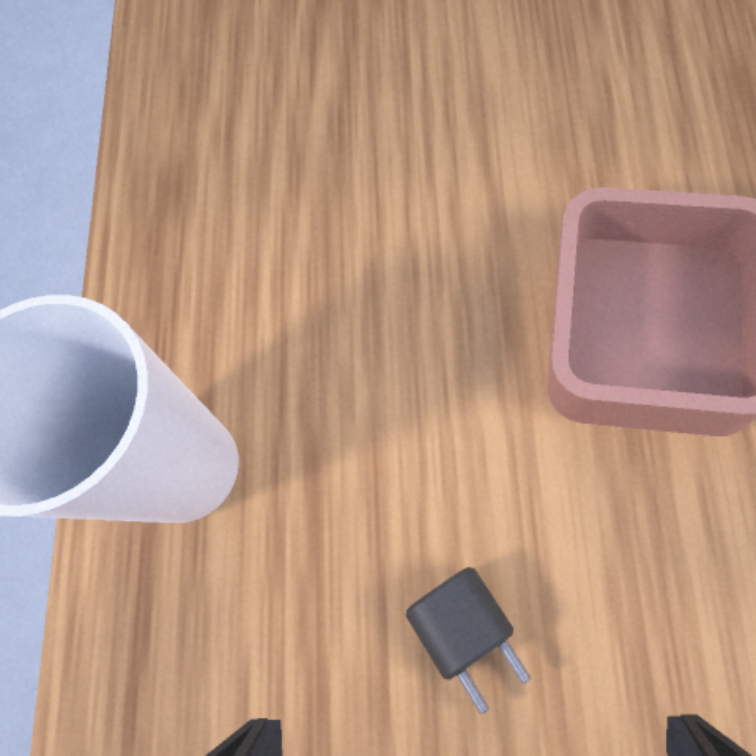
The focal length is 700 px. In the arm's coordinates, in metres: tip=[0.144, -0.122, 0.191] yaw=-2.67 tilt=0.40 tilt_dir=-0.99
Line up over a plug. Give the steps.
Plug: pixel (463, 630)
Spot straight below the gripper: (492, 662)
Error right in the image: about -0.009 m
Error up in the image: about 0.013 m
Image right, in the arm's axes = (cos(yaw), sin(yaw)) = (cos(-2.67), sin(-2.67)) = (-0.891, -0.454)
Image up, in the arm's axes = (-sin(yaw), cos(yaw)) = (0.454, -0.891)
Move = error right * image right + error up * image up = -0.009 * (-0.891, -0.454) + 0.013 * (0.454, -0.891) = (0.014, -0.007) m
Goal = tip + move = (0.144, -0.122) + (0.014, -0.007) = (0.158, -0.129) m
Distance to move = sqrt(0.014^2 + (-0.007)^2) = 0.016 m
Lined up before the move (within 0.02 m)? 0.016 < 0.02, so yes
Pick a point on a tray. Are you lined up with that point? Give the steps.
Tray: pixel (668, 312)
Spot straight below the gripper: (492, 662)
Error right in the image: about 0.083 m
Error up in the image: about 0.146 m
Image right, in the arm's axes = (cos(yaw), sin(yaw)) = (cos(-2.67), sin(-2.67)) = (-0.891, -0.454)
Image up, in the arm's axes = (-sin(yaw), cos(yaw)) = (0.454, -0.891)
Move = error right * image right + error up * image up = 0.083 * (-0.891, -0.454) + 0.146 * (0.454, -0.891) = (-0.008, -0.168) m
Goal = tip + move = (0.144, -0.122) + (-0.008, -0.168) = (0.136, -0.290) m
Distance to move = sqrt((-0.008)^2 + (-0.168)^2) = 0.168 m
Lined up (within 0.02 m)? 0.168 >= 0.02, so no
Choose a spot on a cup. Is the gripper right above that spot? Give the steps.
Cup: pixel (70, 416)
Spot straight below the gripper: (492, 662)
Error right in the image: about -0.158 m
Error up in the image: about 0.092 m
Image right, in the arm's axes = (cos(yaw), sin(yaw)) = (cos(-2.67), sin(-2.67)) = (-0.891, -0.454)
Image up, in the arm's axes = (-sin(yaw), cos(yaw)) = (0.454, -0.891)
Move = error right * image right + error up * image up = -0.158 * (-0.891, -0.454) + 0.092 * (0.454, -0.891) = (0.183, -0.010) m
Goal = tip + move = (0.144, -0.122) + (0.183, -0.010) = (0.327, -0.132) m
Distance to move = sqrt(0.183^2 + (-0.010)^2) = 0.183 m
Lined up (within 0.02 m)? 0.183 >= 0.02, so no
